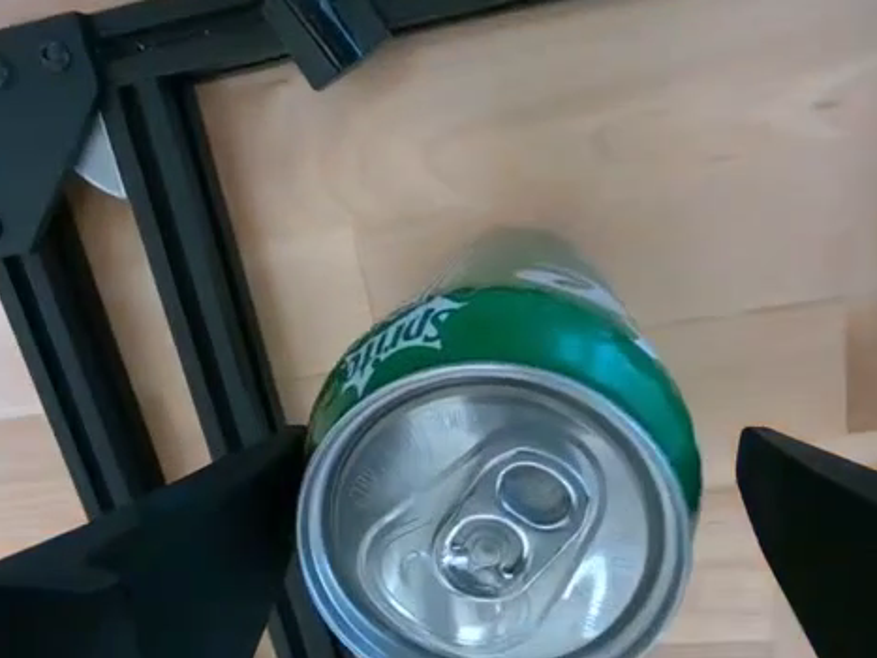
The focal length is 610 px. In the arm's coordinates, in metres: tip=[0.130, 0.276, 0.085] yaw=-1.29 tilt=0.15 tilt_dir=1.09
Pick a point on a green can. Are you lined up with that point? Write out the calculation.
Green can: at (498, 499)
Where the gripper would land: (521, 451)
Error right in the picture ≈ -0.003 m
Error up in the picture ≈ 0.003 m
Picture right, in the arm's axes = (cos(yaw), sin(yaw)) = (cos(-1.29), sin(-1.29)) = (0.277, -0.961)
Picture up, in the arm's axes = (-sin(yaw), cos(yaw)) = (0.961, 0.277)
Move = error right × picture right + error up × picture up = -0.003 × (0.277, -0.961) + 0.003 × (0.961, 0.277) = (0.002, 0.004) m
Target = tip + move = (0.130, 0.276) + (0.002, 0.004) = (0.132, 0.280) m
Distance to move = √(0.002² + 0.004²) = 0.004 m
Lined up (within 0.02 m)? 0.004 < 0.02, so yes
